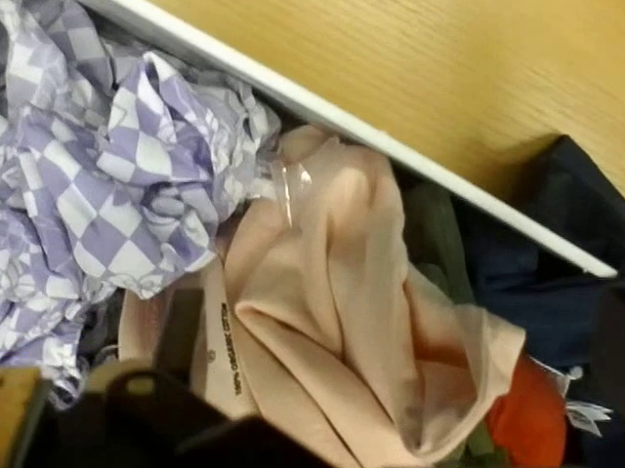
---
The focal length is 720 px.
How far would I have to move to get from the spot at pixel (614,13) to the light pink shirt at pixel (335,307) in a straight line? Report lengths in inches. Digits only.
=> 11.2
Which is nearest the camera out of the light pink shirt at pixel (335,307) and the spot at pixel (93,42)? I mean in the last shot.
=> light pink shirt at pixel (335,307)
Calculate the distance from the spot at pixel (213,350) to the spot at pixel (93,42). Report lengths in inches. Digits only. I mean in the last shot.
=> 7.0
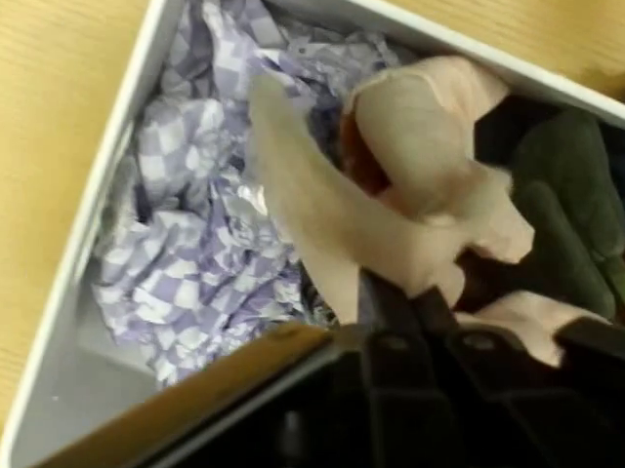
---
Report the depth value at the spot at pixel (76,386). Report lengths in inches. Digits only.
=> 18.3
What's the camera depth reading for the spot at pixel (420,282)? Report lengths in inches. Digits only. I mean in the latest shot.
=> 6.3
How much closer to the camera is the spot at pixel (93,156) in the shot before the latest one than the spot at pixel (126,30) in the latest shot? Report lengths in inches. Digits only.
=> 6.9
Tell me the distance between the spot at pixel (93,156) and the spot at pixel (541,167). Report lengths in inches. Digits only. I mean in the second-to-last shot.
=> 10.3
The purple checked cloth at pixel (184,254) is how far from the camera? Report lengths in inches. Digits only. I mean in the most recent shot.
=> 14.8
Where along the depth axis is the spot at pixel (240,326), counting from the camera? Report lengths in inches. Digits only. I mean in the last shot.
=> 16.1
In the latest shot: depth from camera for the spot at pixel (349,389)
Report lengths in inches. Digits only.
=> 4.8
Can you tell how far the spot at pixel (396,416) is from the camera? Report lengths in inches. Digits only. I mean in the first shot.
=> 10.2
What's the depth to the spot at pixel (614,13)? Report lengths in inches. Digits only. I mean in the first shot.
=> 17.7
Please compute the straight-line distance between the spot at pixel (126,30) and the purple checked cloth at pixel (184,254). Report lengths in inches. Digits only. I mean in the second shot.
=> 6.8
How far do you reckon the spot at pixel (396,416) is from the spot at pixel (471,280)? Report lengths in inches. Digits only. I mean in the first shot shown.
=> 3.1
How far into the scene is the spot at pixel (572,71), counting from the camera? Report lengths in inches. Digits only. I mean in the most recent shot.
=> 20.0
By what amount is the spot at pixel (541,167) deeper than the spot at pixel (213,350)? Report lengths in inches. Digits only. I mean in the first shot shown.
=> 5.3
